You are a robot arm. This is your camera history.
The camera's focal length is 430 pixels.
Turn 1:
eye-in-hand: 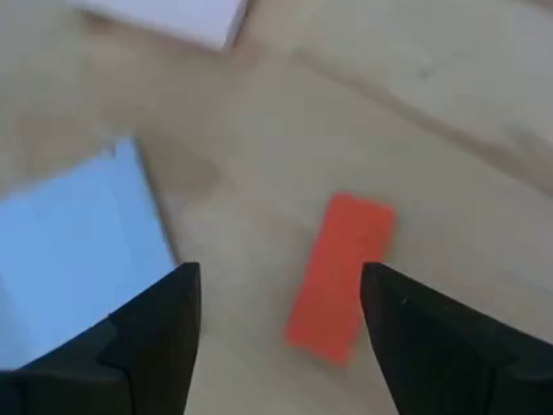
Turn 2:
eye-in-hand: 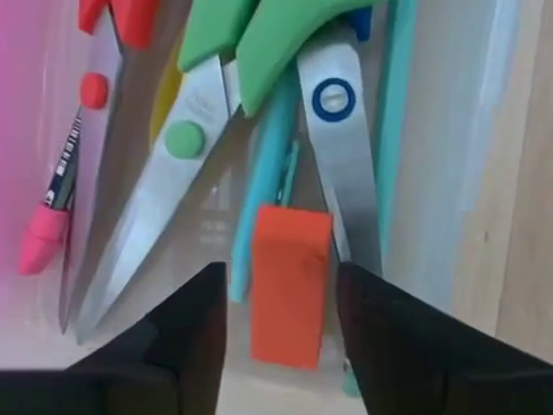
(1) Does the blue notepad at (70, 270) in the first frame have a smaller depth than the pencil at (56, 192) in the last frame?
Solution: No.
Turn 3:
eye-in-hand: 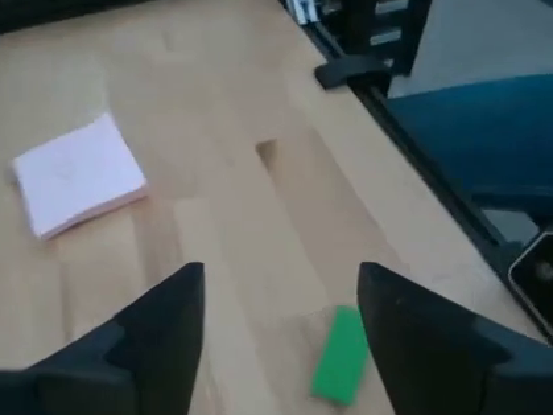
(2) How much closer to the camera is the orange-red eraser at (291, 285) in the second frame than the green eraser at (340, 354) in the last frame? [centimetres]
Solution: 9.0 centimeters.
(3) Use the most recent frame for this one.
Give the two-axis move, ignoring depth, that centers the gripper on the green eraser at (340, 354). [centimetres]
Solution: Right 3.5 centimeters, down 8.1 centimeters.
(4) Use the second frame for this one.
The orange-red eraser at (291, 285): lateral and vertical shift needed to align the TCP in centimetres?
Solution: Right 0.2 centimeters, down 0.3 centimeters.
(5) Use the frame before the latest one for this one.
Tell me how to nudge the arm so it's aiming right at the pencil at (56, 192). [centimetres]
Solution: Left 6.9 centimeters, up 1.5 centimeters.
